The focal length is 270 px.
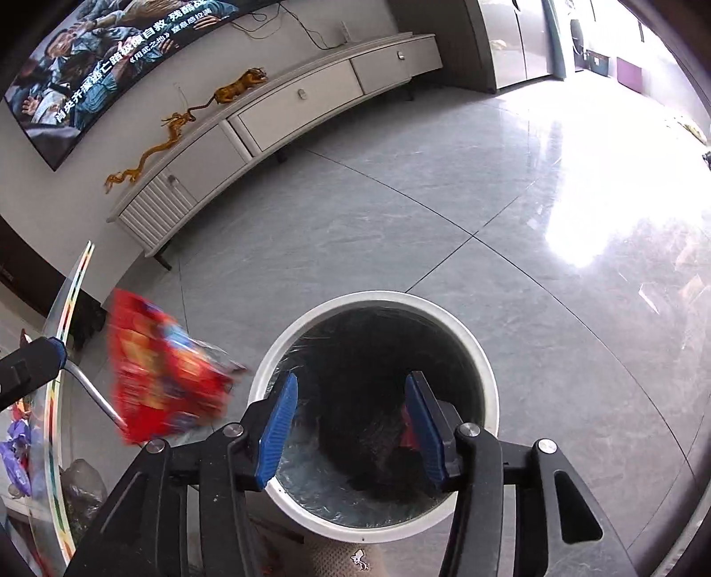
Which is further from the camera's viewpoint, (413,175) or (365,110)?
(365,110)

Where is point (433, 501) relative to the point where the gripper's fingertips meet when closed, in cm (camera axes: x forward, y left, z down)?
(6.4, -7.2, 13.6)

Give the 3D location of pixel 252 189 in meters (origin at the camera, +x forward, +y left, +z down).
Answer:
(1.101, 0.449, -0.543)

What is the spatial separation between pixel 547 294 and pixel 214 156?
1.194 meters

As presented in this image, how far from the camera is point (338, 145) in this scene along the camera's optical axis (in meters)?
1.044

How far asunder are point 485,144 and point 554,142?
1.043 ft

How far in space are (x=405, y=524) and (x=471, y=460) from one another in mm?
171

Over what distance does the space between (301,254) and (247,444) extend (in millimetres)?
725

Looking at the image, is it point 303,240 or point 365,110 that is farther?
point 365,110

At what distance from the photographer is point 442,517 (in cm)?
16.6

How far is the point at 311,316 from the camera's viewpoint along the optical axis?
30.7cm

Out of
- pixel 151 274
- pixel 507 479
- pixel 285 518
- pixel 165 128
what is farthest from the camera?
pixel 151 274

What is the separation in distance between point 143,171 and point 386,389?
1263 mm

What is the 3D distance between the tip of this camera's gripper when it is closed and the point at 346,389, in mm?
285

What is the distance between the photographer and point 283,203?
36.97 inches

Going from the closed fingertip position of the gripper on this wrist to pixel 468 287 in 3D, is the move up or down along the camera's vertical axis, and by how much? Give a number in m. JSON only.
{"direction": "up", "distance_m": 0.083}

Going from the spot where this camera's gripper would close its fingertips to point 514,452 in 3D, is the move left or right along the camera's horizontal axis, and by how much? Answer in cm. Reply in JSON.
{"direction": "right", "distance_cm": 5.1}

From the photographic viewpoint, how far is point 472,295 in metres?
0.538

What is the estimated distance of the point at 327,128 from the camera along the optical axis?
3.901 ft

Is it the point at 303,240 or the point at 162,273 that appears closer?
the point at 303,240

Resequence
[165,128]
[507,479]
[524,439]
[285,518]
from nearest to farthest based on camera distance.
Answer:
[507,479] → [524,439] → [285,518] → [165,128]

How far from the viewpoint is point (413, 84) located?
4.004 ft

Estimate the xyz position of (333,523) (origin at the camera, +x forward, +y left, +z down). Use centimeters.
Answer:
(18.4, 1.5, 18.7)

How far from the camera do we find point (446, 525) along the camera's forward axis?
0.341 metres

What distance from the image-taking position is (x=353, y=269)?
0.674 m

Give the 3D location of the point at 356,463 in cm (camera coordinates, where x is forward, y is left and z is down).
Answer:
(35.8, -0.8, 22.8)
